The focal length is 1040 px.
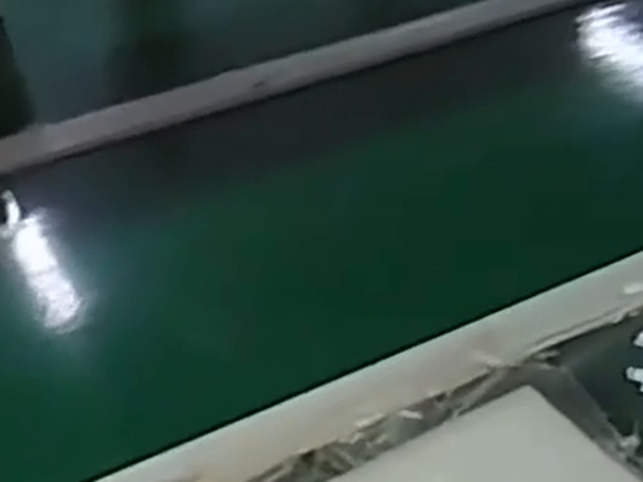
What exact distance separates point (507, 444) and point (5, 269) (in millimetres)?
546

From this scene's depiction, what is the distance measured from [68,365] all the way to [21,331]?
5.4 cm

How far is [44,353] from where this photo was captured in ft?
3.15

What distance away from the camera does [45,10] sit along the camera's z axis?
101.6 centimetres

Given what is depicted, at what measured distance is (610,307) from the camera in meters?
0.68

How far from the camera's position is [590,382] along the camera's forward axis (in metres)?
0.64

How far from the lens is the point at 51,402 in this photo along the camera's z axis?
96.7 cm

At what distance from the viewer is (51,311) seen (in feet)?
3.15

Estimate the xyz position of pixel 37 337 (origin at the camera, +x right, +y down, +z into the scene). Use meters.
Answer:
(-0.265, 0.090, 0.960)

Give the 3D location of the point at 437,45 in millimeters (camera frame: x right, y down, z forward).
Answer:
(105, -176, 968)

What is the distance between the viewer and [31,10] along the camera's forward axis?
1014mm

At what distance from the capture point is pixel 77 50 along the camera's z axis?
0.99 metres

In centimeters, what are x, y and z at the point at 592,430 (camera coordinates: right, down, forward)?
(16.1, 11.3, 62.0)

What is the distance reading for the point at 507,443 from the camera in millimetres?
585
